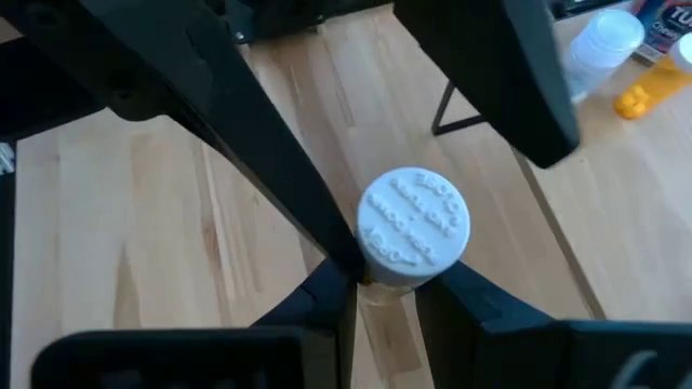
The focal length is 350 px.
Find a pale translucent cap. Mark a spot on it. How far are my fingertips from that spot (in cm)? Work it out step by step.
Where the fingertips would meet: pixel (386, 254), depth ≈ 10.9 cm
Pale translucent cap: pixel (607, 42), depth ≈ 21.4 cm
Forward = object depth - fingertip depth = 21.4 - 10.9 = 10.5 cm
Right of the fingertips ≈ 14.7 cm
Down from the fingertips ≈ -11.3 cm
Straight-line distance = √(forward² + right² + down²) = √(10.5² + 14.7² + (-11.3)²) = 21.3 cm
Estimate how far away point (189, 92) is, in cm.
7.7
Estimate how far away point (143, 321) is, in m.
0.36
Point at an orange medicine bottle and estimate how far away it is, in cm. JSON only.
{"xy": [666, 77], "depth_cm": 22.4}
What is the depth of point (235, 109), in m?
0.08
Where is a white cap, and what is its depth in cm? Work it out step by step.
Position in the image: (414, 220)
Edge pixels: (357, 226), (469, 226)
Apparent size = 469 - 357 = 112 px
True size ≈ 2.4 cm
Distance = focal length × true size / apparent size = 350 × 2.4 / 112 = 7.5 cm
